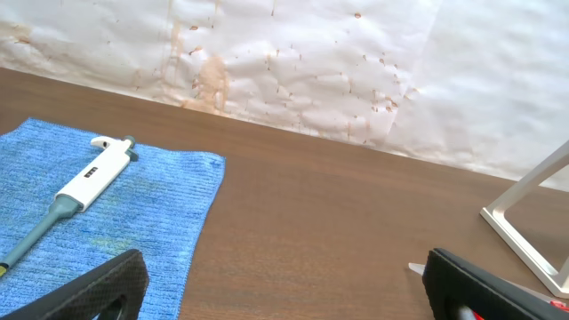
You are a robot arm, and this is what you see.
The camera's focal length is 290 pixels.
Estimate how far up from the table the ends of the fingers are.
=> The drop is 6.7 in.
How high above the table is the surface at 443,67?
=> It's 7.6 in up.
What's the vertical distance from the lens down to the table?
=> It's 9.7 in up.
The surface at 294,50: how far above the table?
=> Its height is 6.1 in.
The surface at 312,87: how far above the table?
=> It's 3.7 in up.
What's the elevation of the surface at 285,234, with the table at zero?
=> Its height is 0.0 in.
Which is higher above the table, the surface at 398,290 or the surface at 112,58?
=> It's the surface at 112,58.
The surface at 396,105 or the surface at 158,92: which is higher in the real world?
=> It's the surface at 396,105.
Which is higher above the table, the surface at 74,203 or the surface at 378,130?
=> It's the surface at 378,130.
